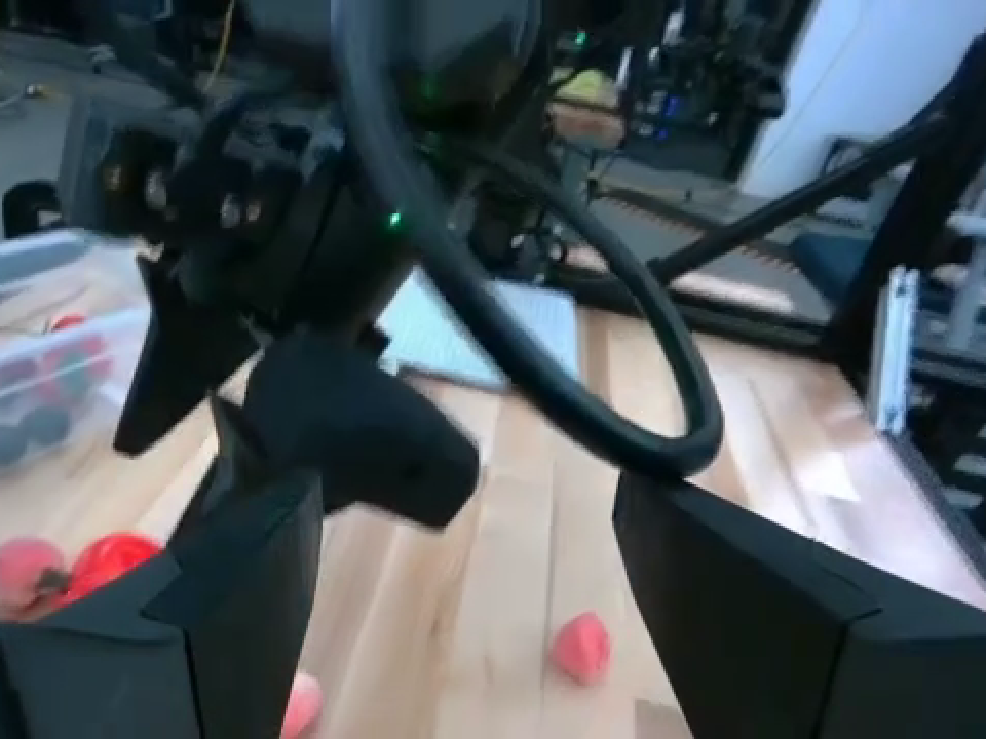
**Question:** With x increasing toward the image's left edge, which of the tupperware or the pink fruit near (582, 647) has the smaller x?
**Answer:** the pink fruit

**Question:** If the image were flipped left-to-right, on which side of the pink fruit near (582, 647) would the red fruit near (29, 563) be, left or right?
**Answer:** right

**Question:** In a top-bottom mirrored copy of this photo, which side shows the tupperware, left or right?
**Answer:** left

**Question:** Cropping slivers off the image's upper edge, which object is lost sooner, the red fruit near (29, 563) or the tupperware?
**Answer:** the tupperware

